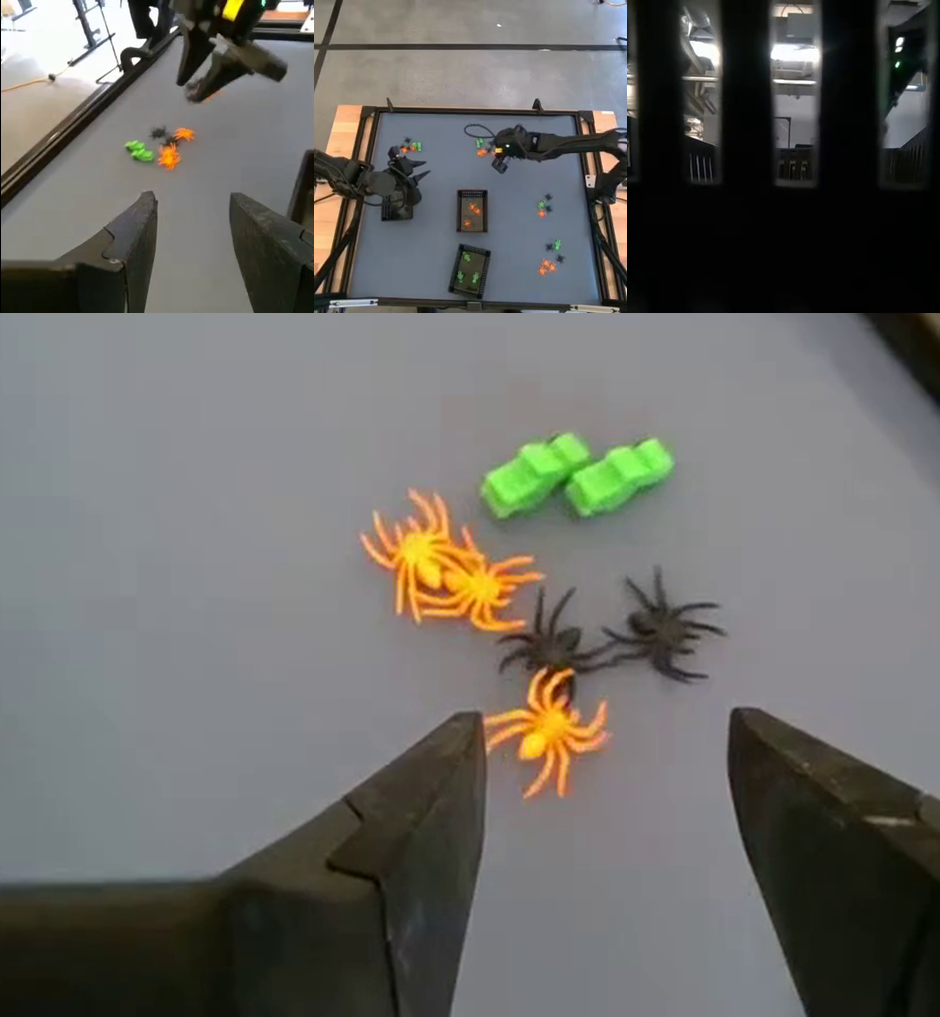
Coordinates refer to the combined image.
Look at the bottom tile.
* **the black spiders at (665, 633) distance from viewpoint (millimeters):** 203
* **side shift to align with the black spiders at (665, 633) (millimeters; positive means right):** 27
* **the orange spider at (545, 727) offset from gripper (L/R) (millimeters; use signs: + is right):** -9
